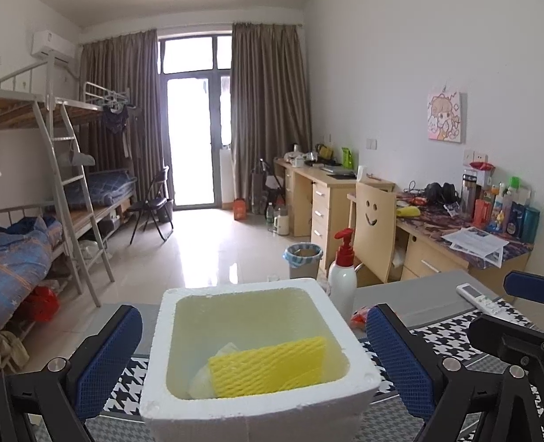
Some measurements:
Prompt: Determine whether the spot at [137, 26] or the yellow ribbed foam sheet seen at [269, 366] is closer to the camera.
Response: the yellow ribbed foam sheet seen at [269, 366]

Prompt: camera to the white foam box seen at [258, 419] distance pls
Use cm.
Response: 15 cm

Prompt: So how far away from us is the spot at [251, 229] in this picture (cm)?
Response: 317 cm

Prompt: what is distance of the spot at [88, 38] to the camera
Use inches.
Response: 107 in

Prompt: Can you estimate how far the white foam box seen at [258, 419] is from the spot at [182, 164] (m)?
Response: 3.98 m

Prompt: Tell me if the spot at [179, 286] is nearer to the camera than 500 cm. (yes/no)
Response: yes

